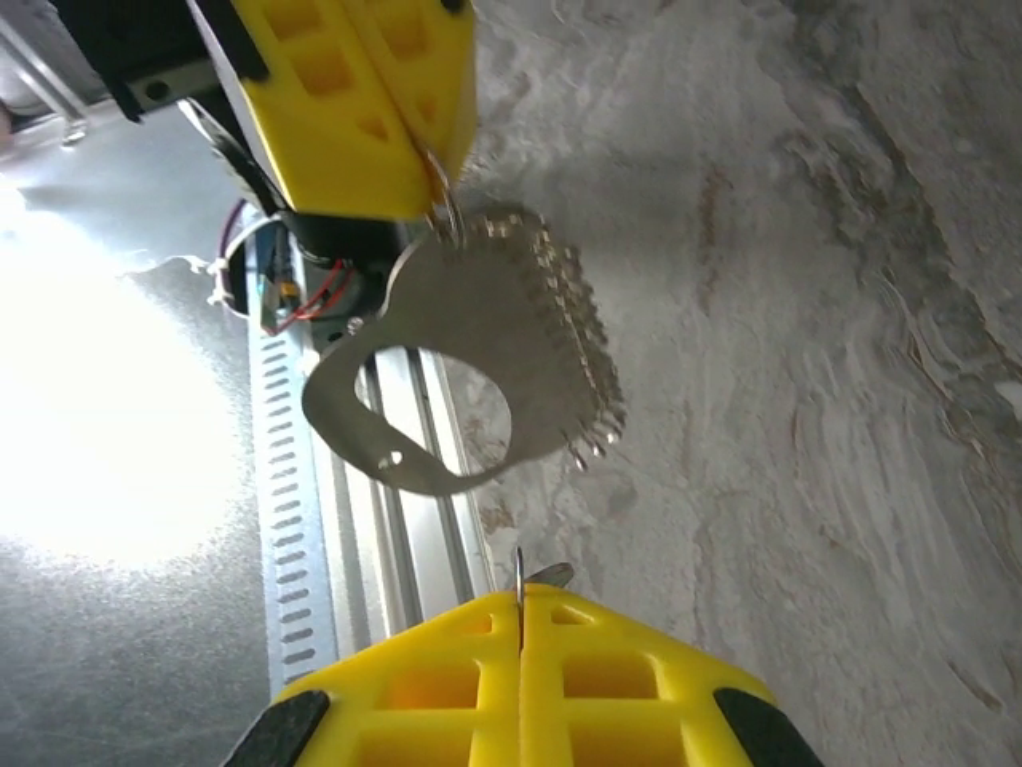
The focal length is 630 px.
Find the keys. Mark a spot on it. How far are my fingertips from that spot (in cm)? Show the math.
Where the fingertips would meet: pixel (520, 620), depth: about 9.3 cm
Keys: pixel (511, 304), depth: about 15.5 cm
Ahead = object depth - fingertip depth = 15.5 - 9.3 = 6.2 cm
Right of the fingertips: about -0.1 cm
Down from the fingertips: about -5.5 cm
Straight-line distance = sqrt(ahead^2 + right^2 + down^2) = sqrt(6.2^2 + (-0.1)^2 + (-5.5)^2) = 8.3 cm
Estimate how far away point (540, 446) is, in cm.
21.5
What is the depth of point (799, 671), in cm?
28.6
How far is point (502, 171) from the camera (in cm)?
46.6
